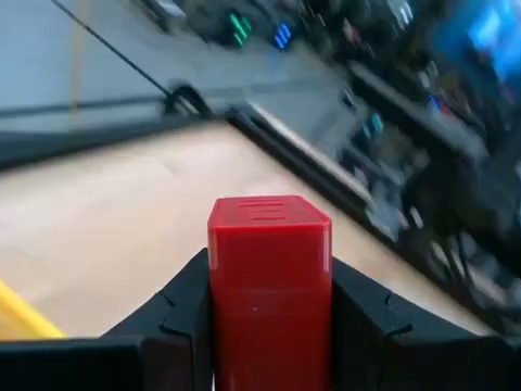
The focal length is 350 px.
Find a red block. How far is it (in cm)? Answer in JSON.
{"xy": [269, 231], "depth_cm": 7.7}
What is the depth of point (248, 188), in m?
0.469
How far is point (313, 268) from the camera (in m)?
0.078
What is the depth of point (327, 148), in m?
3.356
